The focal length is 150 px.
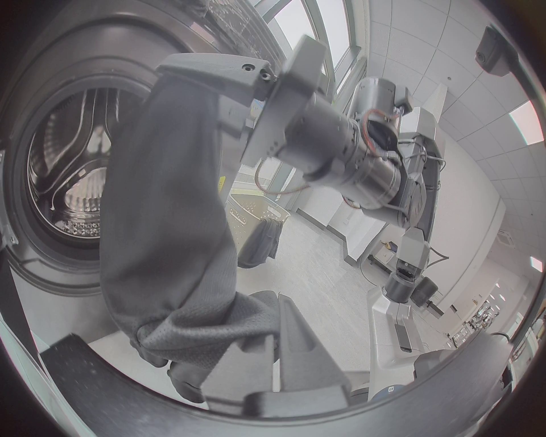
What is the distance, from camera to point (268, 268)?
0.943m

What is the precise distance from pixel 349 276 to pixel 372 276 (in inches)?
24.16

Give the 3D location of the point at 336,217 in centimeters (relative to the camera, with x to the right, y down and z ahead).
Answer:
(112.6, -1.2, 245.3)

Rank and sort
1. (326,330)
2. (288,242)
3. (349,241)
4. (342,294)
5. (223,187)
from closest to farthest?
(223,187) → (326,330) → (342,294) → (288,242) → (349,241)

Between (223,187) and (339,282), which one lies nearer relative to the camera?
(223,187)

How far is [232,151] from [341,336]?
1.025 meters

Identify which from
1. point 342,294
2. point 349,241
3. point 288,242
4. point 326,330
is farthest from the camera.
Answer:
point 349,241

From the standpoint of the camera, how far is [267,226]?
2.204ft

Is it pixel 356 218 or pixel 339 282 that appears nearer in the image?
pixel 339 282

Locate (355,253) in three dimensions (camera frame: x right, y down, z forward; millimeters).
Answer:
(1013, 432, 1624)

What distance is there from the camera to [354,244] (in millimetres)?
1722

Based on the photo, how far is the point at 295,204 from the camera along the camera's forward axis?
8.019ft

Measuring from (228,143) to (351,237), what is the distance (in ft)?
6.967

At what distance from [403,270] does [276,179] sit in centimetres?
192.6

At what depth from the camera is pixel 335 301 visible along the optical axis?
92.9 centimetres

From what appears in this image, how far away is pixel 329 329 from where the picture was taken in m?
0.680

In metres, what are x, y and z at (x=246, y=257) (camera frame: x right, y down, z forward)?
(-0.125, 0.188, 0.683)

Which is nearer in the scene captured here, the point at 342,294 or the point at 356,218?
the point at 342,294

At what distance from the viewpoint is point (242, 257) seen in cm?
68.0

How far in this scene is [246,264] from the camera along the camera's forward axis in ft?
2.286

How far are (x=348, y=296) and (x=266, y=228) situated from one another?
97.0 cm

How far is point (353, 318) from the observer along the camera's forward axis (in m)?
0.827

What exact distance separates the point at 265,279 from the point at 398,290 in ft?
2.251
